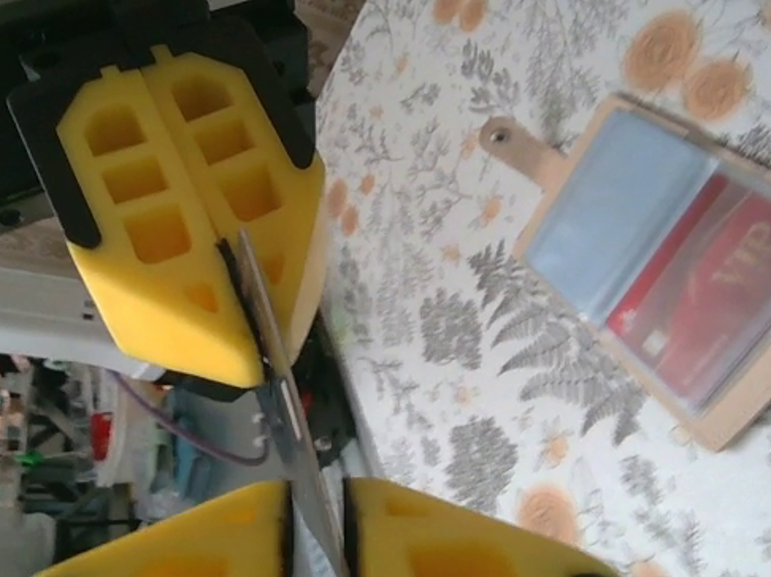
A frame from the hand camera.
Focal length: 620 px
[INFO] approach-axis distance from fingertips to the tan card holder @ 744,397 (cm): 13
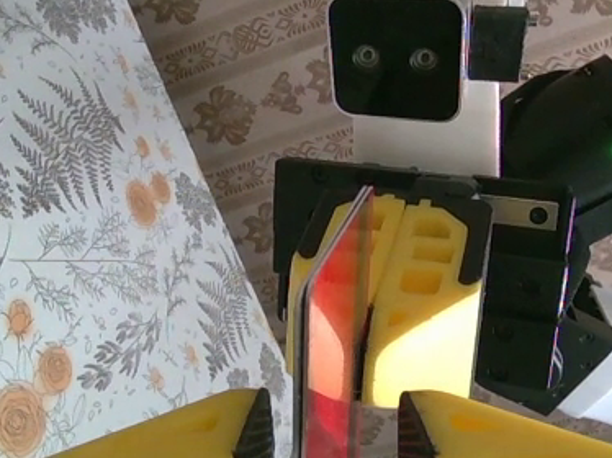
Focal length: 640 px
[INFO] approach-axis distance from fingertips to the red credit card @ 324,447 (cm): 2
